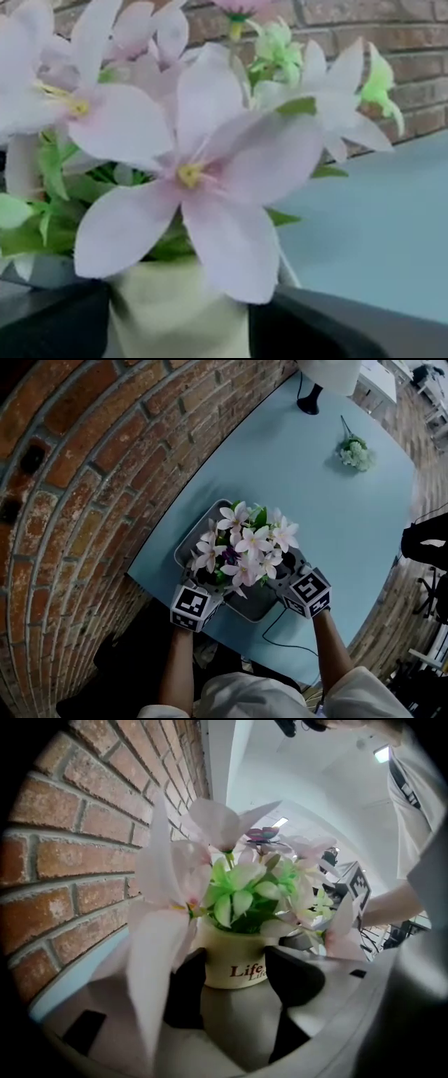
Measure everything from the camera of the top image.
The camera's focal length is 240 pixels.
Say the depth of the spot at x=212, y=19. 0.323 m
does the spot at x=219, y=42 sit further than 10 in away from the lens yep
